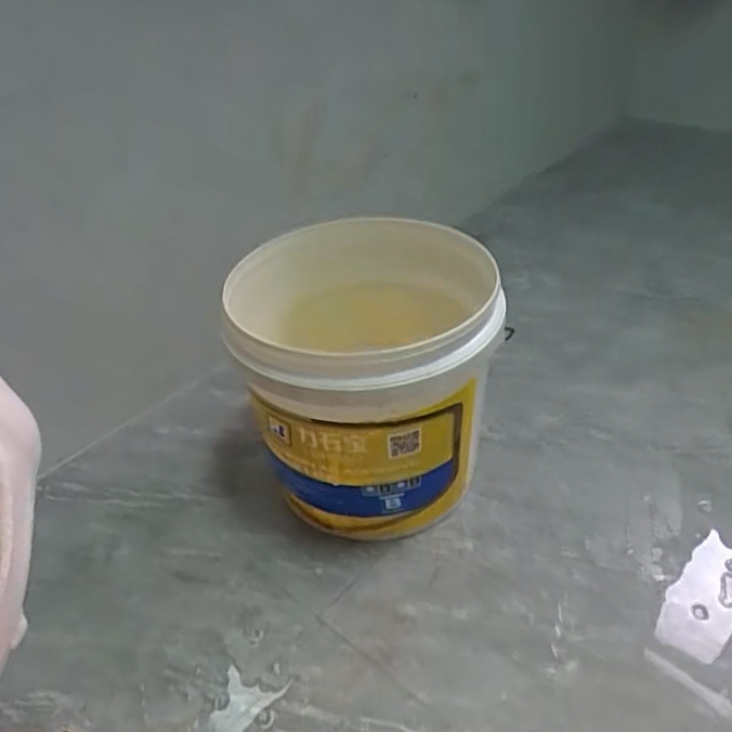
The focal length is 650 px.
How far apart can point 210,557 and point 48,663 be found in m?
0.165

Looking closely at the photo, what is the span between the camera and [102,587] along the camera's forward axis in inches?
25.00

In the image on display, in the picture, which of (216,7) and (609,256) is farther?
(609,256)

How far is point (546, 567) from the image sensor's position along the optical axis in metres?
0.620

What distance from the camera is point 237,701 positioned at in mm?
539

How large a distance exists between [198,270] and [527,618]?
20.35 inches

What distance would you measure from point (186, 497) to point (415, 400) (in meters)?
0.326

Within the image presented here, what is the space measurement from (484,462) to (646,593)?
21.5 centimetres

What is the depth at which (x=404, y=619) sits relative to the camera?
588mm

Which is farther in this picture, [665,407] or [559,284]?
[559,284]

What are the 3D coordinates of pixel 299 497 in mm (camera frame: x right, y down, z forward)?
(-67, 133, 656)

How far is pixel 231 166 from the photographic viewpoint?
3.024ft

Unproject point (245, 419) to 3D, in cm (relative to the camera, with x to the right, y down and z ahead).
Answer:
(-15.4, 6.8, 82.8)

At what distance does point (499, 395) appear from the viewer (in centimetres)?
80.3

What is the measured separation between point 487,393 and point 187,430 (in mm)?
377

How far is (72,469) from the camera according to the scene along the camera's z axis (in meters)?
0.769

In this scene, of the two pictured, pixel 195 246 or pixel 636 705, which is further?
pixel 195 246

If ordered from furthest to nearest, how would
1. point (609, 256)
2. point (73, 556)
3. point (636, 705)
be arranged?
point (609, 256) > point (73, 556) > point (636, 705)

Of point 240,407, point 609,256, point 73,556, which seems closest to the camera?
point 73,556

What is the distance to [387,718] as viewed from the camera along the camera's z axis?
52.3cm

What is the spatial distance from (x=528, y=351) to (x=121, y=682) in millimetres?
601

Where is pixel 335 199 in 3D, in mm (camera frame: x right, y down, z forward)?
(-51, -275, 1073)

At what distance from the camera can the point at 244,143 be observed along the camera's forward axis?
2.889ft
